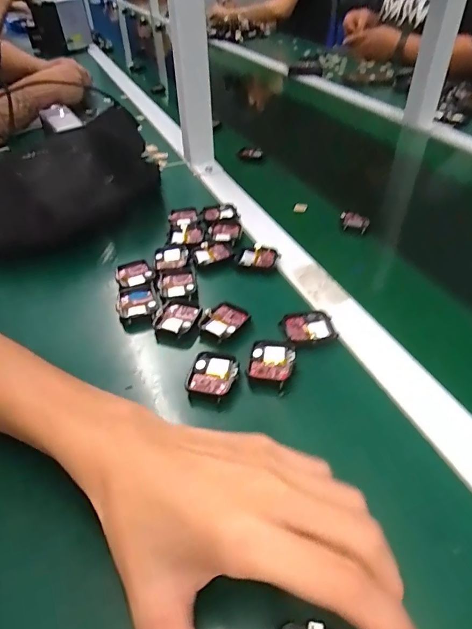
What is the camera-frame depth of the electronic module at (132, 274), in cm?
43.4
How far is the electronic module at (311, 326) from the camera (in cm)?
36.8
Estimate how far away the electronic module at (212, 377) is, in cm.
33.3
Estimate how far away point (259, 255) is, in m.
0.447
